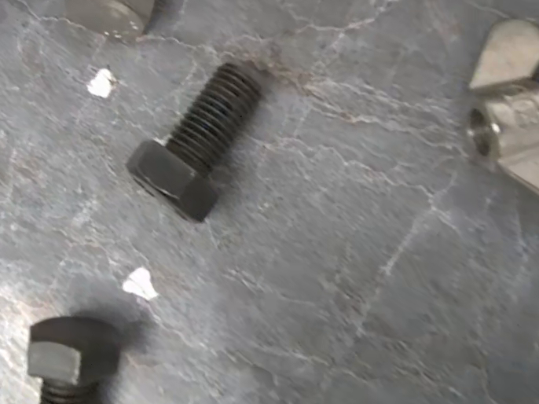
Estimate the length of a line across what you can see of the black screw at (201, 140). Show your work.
Real span ~ 4.1 cm
Edges: (161, 196), (250, 72)
Apparent span = sqrt((250 - 161)**2 + (196 - 72)**2) = 153 px
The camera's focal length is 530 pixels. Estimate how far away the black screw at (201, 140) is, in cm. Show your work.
Distance = focal length * real span / apparent span = 530 * 4.1 / 153 = 14.2 cm
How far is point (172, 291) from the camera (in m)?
0.16
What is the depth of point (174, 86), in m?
0.17
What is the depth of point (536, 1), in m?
0.15
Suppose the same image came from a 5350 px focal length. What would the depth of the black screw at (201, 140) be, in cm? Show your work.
Distance = focal length * real span / apparent span = 5350 * 4.1 / 153 = 143.4 cm
